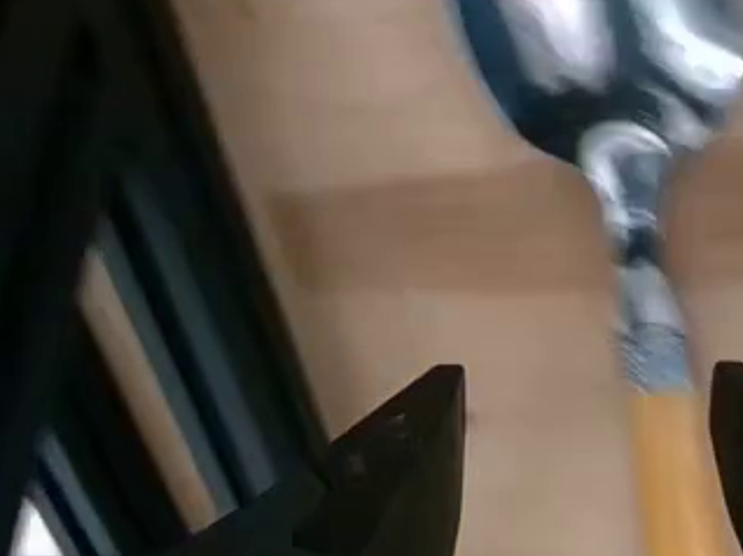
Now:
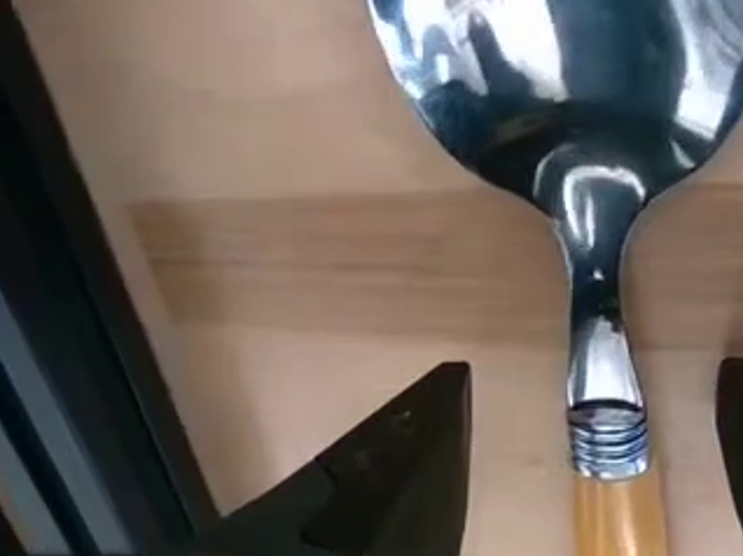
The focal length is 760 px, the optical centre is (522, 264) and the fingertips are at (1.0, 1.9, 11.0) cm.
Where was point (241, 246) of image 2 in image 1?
[351, 223]
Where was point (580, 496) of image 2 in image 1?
[636, 411]
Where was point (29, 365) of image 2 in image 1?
[208, 336]
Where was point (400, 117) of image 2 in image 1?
[478, 107]
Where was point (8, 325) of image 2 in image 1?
[196, 304]
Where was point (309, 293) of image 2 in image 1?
[406, 258]
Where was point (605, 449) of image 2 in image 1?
[656, 369]
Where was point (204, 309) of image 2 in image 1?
[323, 279]
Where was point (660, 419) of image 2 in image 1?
[701, 344]
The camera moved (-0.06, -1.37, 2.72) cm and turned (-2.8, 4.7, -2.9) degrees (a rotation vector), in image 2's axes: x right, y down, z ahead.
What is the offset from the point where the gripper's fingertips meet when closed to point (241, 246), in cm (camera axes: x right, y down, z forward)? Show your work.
Match in image 1: (351, 223)
Lens distortion: small
With the camera's turn undone = (351, 223) rotated by (2.8, -4.7, 2.9) degrees = (287, 174)
Disparity in y = 174 − 246 = -72 px
Pixels from centre = 174 − 264 = -90 px
Depth = (focal length × move down − pixels from centre × move ahead) / disparity = (760 × (-1.37) − (-90) × 2.72) / (-72) = (-1041.2 − (-244.8)) / (-72) = -796.4 / (-72) = 11.1 cm
Right of the camera = (x − centre x) × depth / focal length = (241 − 522) × 11.1 / 760 = -4.1 cm
Down from the camera = (y − centre y) × depth / focal length = (246 − 264) × 11.1 / 760 = -0.3 cm
From the fingertips = (right, down, depth) − fingertips = (-4.1, -0.3, 11.1) − (1.0, 1.9, 11.0) = (-5.1, -2.2, 0.1) cm
If I closed now, would that point be between the fingertips? no
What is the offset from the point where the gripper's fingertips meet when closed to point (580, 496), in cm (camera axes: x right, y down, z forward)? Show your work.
Match in image 1: (636, 411)
Lens distortion: small
With the camera's turn undone = (636, 411) rotated by (2.8, -4.7, 2.9) degrees = (566, 376)
Disparity in y = 376 − 496 = -120 px
Pixels from centre = 376 − 264 = 112 px
Depth = (focal length × move down − pixels from centre × move ahead) / disparity = (760 × (-1.37) − 112 × 2.72) / (-120) = (-1041.2 − 304.64) / (-120) = -1345.84 / (-120) = 11.2 cm
Right of the camera = (x − centre x) × depth / focal length = (580 − 522) × 11.2 / 760 = 0.9 cm
Down from the camera = (y − centre y) × depth / focal length = (496 − 264) × 11.2 / 760 = 3.4 cm
From the fingertips = (right, down, depth) − fingertips = (0.9, 3.4, 11.2) − (1.0, 1.9, 11.0) = (-0.1, 1.5, 0.2) cm
If I closed now, would that point be between the fingertips? maybe
